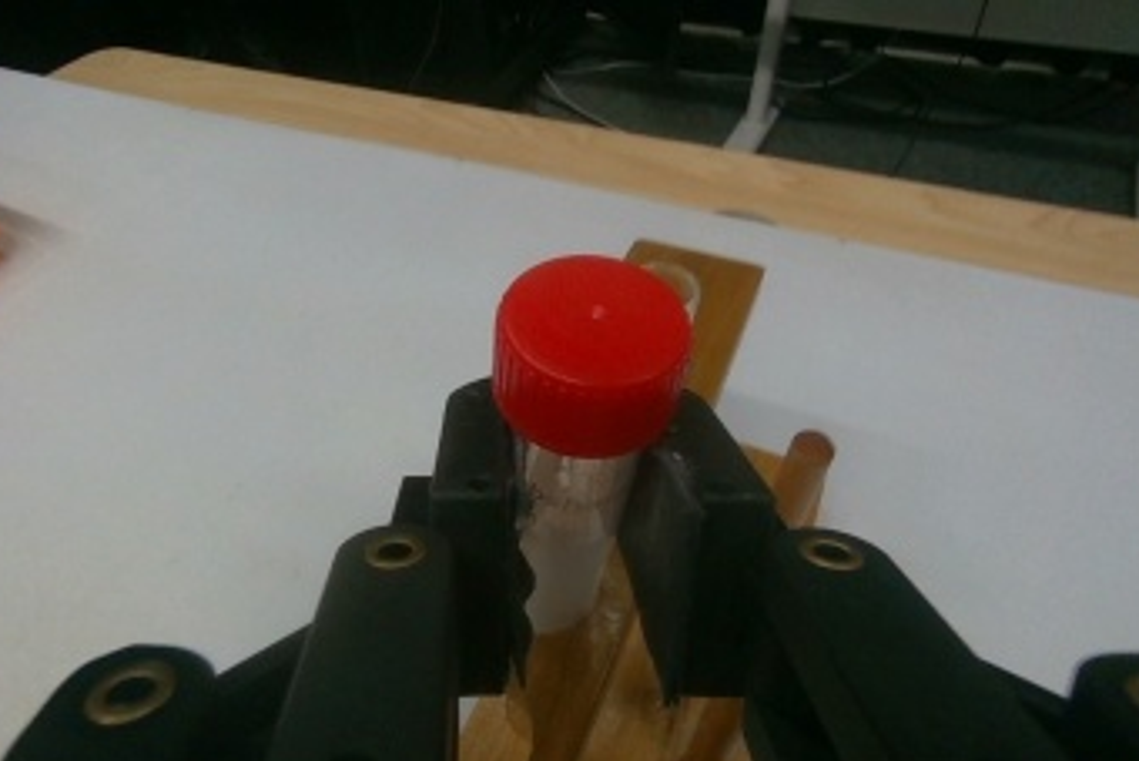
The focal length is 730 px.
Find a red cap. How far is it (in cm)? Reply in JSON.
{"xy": [591, 326], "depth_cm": 8.0}
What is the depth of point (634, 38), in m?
1.763
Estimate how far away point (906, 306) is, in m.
0.298
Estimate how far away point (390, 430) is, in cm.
27.0
